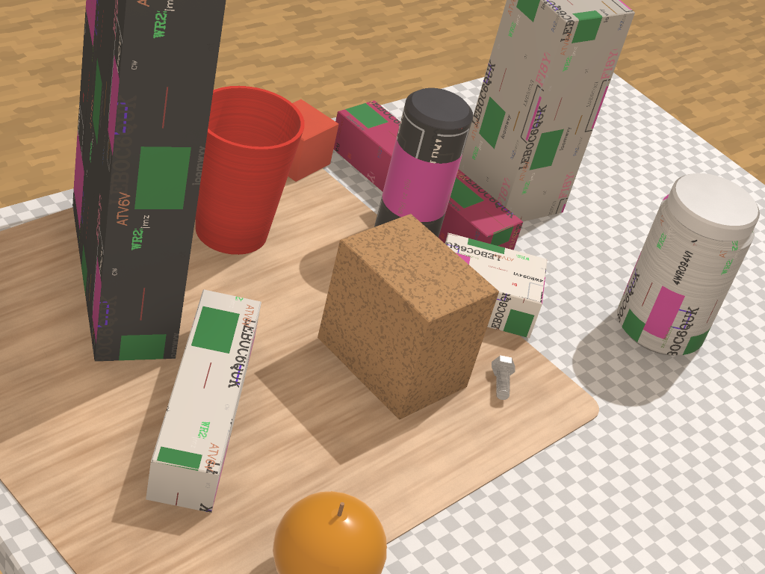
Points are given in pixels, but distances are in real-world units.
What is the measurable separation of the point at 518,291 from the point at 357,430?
18.1 centimetres

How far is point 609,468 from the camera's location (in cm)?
96.7

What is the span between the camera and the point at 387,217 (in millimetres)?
1082

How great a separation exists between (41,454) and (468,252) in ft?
1.212

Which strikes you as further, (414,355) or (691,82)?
(691,82)

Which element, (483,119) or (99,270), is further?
(483,119)

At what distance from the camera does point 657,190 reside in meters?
1.253

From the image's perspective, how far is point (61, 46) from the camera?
8.971ft

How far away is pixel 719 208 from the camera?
1004mm

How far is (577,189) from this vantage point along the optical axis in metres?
1.227

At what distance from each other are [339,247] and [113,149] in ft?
0.623

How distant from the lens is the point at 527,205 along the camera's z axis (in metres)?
1.159

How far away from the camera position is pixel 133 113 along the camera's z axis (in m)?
0.813

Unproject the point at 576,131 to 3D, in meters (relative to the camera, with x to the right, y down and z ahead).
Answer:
(0.161, -0.129, 1.128)

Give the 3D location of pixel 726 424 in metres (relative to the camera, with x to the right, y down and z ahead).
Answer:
(0.261, 0.104, 1.028)

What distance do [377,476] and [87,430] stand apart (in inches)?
7.69

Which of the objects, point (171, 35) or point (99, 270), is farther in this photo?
point (99, 270)

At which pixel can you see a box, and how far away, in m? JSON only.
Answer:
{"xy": [204, 403], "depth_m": 0.882}
